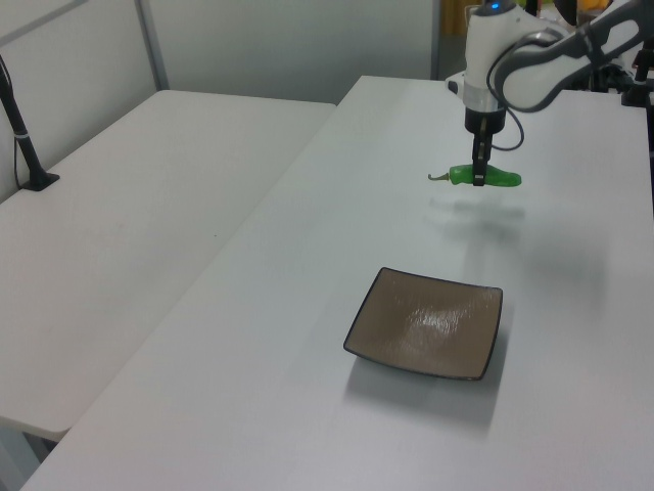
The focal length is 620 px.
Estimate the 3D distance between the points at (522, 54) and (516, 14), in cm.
9.4
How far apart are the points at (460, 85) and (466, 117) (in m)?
0.063
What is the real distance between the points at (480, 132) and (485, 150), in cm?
4.3
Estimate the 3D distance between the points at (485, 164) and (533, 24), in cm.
26.6
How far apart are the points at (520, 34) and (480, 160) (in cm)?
23.9
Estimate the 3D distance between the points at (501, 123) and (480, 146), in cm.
5.7
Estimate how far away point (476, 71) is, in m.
1.092
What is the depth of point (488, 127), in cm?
116.1
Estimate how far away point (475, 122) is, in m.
1.164
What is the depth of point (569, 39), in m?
0.925
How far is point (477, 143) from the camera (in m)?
1.188
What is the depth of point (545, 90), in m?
0.969
